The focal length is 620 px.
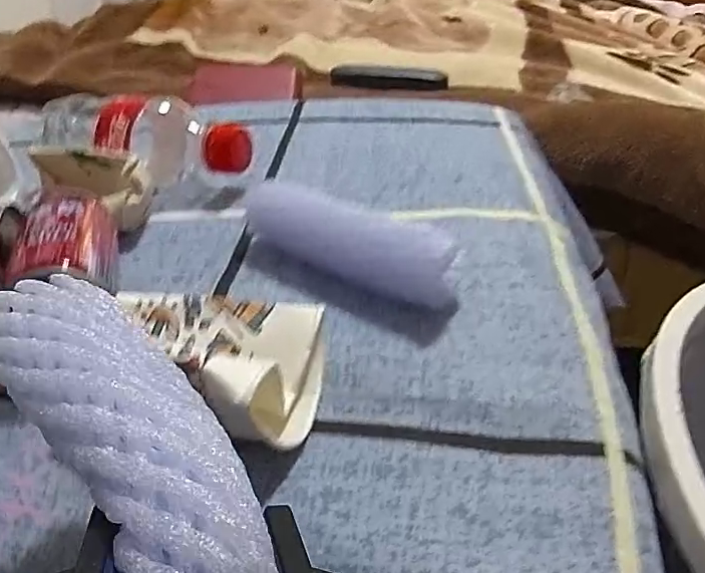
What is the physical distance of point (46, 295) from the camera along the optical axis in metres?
0.14

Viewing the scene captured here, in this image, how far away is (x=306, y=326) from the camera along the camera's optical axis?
223 mm

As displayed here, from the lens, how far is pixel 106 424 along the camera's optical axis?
10.8 cm

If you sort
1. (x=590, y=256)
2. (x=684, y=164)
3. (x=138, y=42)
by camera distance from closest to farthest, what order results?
(x=590, y=256)
(x=684, y=164)
(x=138, y=42)

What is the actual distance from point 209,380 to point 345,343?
0.07m

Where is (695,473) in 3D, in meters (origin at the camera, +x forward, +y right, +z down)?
(0.180, 0.120, 0.055)

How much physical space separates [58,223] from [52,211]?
0.01 m

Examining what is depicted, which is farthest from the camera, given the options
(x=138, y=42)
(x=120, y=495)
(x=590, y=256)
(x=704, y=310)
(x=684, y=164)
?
(x=138, y=42)

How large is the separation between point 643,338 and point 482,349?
0.49 metres

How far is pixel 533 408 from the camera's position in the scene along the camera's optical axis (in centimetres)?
21.1

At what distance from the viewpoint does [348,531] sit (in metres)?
0.17

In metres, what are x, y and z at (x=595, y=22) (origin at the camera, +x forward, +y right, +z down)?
(1.114, 0.521, -0.534)

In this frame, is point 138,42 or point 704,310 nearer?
point 704,310

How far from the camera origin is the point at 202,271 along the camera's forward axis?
0.952 ft

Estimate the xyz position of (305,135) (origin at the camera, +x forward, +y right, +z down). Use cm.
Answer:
(43.7, -3.0, -10.8)

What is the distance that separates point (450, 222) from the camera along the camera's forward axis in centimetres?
32.0

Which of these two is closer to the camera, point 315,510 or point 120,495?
point 120,495

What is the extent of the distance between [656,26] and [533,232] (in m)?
1.08

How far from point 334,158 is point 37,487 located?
0.28 meters

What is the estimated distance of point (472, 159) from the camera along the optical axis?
391mm

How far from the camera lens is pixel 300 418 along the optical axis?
0.672 feet

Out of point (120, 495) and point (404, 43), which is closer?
point (120, 495)

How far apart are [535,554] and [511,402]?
62 mm
